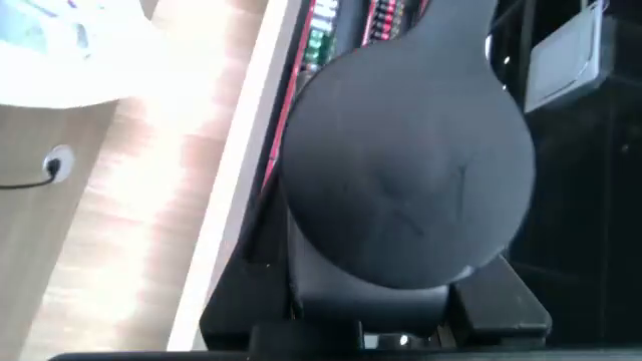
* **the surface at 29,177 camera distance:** 0.417 metres.
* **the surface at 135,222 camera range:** 0.540 metres.
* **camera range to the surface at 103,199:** 0.538 metres.
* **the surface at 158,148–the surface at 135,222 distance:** 0.130 metres.
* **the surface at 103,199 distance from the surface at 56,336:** 0.219 metres.
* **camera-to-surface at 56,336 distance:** 0.496 metres.
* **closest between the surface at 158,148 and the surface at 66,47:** The surface at 66,47.
